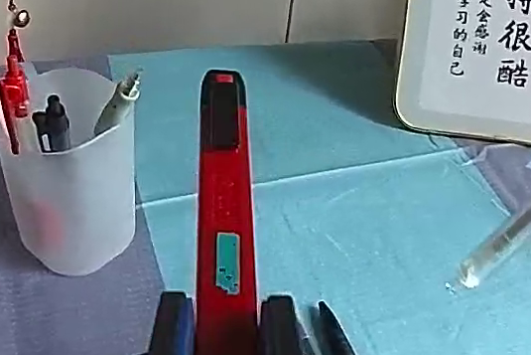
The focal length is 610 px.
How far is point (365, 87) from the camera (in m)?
0.520
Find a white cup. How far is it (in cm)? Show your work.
Position in the image: (73, 203)
Edge pixels: (4, 172), (133, 171)
Apparent span = sqrt((133 - 4)**2 + (172 - 171)**2) = 129 px
Real span ~ 6.9 cm
Depth = focal length * real span / apparent span = 610 * 6.9 / 129 = 32.6 cm
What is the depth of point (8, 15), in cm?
69.1
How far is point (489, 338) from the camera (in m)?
0.327
